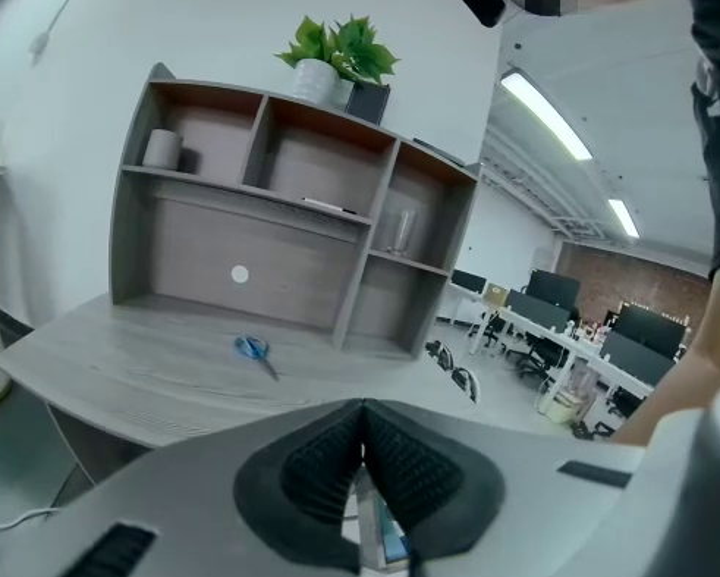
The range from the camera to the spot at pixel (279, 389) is 366 mm.
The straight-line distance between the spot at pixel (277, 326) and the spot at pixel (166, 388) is 340 mm.
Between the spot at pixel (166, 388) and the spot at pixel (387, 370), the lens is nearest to the spot at pixel (166, 388).
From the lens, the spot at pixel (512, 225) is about 3782 mm away.
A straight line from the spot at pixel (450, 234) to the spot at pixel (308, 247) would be 411 mm long.
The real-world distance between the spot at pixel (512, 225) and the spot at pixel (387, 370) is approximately 4618 mm.
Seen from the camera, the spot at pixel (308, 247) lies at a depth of 607 mm.
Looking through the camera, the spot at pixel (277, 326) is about 593 mm away.
